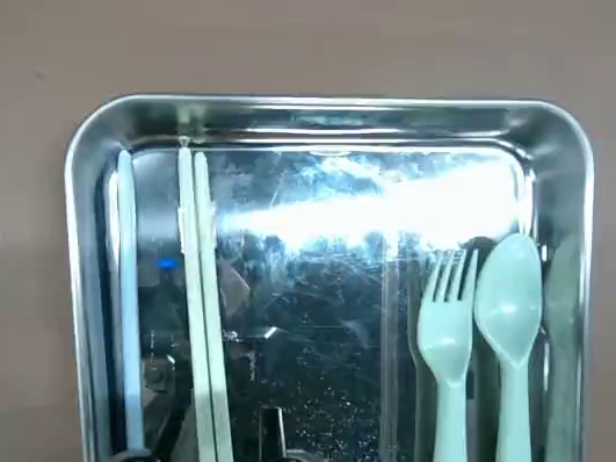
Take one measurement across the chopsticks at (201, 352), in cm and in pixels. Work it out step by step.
Actual size ≈ 1.2 cm
Edge pixels: (191, 354), (222, 351)
Apparent size = sqrt((222 - 191)^2 + (354 - 351)^2) = 31 px
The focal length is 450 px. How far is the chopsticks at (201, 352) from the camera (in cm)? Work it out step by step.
Depth = focal length * actual size / apparent size = 450 * 1.2 / 31 = 17.4 cm
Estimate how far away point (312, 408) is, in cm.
19.2
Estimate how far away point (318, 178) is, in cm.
18.6
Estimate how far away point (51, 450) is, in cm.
18.0
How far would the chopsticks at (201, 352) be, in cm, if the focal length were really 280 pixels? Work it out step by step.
Depth = focal length * actual size / apparent size = 280 * 1.2 / 31 = 10.8 cm
